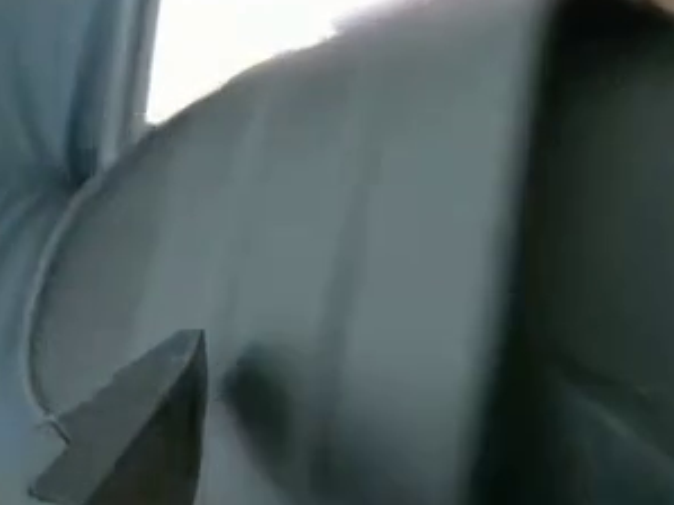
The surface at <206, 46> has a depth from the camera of 7.7in.
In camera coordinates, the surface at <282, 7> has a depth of 6.1in.
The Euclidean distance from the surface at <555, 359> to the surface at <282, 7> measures 3.8in.
